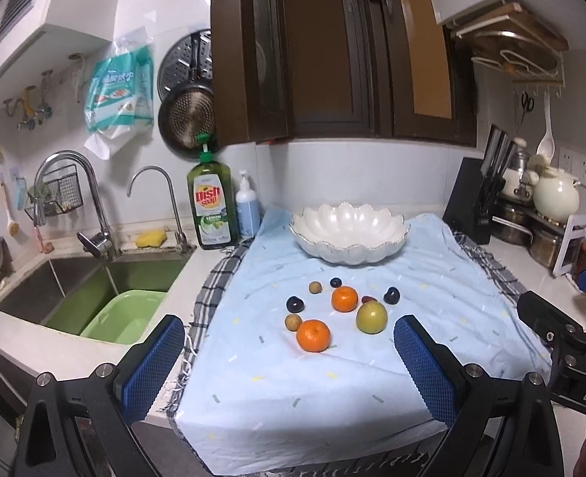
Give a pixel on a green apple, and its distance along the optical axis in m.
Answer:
[372, 317], 0.345 m

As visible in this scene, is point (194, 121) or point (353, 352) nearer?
point (353, 352)

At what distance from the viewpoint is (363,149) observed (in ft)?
2.208

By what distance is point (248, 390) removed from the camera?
0.887 feet

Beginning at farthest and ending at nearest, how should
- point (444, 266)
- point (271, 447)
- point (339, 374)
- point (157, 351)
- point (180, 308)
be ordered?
1. point (444, 266)
2. point (180, 308)
3. point (339, 374)
4. point (271, 447)
5. point (157, 351)

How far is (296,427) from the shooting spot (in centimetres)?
22.4

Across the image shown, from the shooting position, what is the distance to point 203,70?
1.816 feet

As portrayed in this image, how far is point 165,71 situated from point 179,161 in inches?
11.24

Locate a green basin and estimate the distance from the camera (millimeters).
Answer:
[126,319], 660 millimeters

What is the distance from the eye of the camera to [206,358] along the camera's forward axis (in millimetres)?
317

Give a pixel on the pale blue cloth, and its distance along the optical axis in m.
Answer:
(333,377), 0.282 m

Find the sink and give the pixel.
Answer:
[64, 290]

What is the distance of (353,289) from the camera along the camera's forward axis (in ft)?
1.344

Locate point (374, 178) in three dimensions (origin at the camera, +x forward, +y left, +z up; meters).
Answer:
(0.709, -0.240, 0.176)

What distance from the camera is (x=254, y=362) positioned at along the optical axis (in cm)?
31.2

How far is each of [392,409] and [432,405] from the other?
0.718 feet

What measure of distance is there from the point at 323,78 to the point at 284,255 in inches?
23.50

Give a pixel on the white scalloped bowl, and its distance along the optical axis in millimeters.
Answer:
[350,232], 681 millimeters

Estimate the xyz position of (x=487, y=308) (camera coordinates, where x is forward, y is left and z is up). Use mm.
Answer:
(353, -357, -126)

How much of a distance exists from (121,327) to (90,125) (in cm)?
62.8

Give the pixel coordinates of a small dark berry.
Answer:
(336, 282)

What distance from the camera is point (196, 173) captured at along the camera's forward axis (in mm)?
579

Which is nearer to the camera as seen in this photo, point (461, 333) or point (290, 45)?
point (461, 333)
